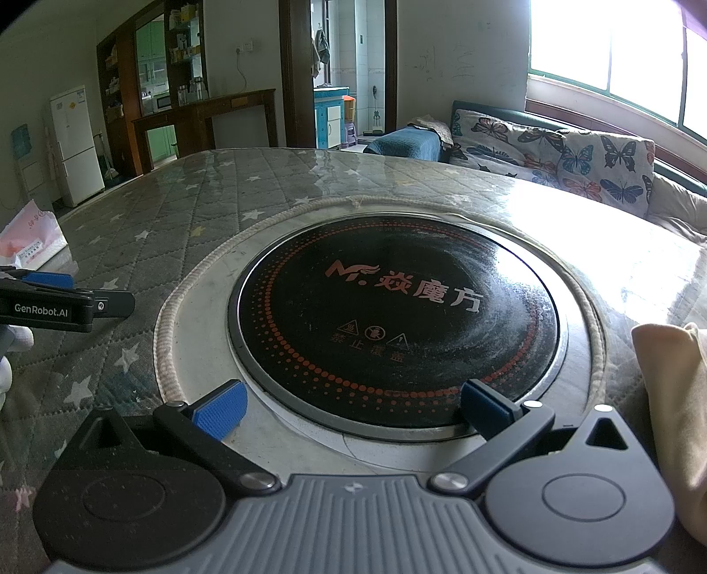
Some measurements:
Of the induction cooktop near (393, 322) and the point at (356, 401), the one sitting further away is the induction cooktop near (393, 322).
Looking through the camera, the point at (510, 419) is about 8.9 centimetres away.
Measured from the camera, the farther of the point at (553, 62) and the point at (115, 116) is the point at (115, 116).
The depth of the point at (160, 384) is 15.6 centimetres.
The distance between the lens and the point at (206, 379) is 16.4 centimetres.
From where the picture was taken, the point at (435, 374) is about 16.8 centimetres away.
